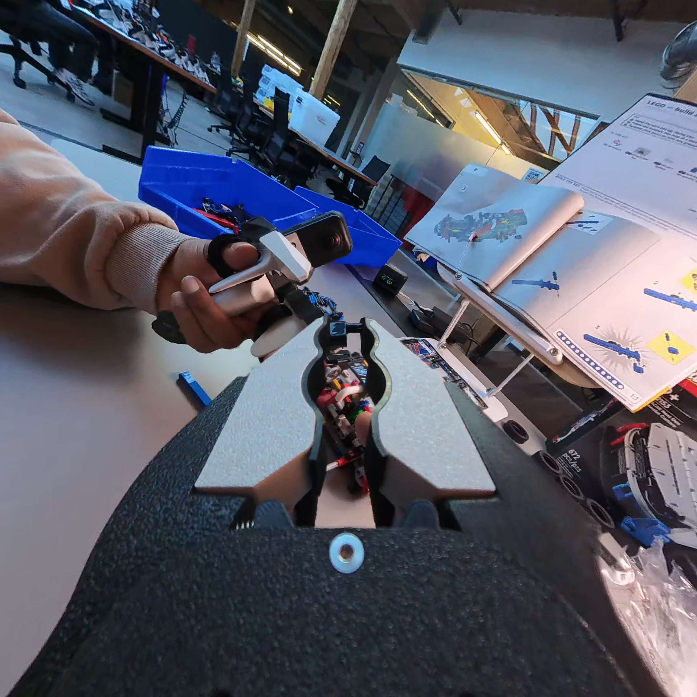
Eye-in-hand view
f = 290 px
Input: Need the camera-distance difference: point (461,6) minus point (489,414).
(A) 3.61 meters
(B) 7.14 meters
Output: A
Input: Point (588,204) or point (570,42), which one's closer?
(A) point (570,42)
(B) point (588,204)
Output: B
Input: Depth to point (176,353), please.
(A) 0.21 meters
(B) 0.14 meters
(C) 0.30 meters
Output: C
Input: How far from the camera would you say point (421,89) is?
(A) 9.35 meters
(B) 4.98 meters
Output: B
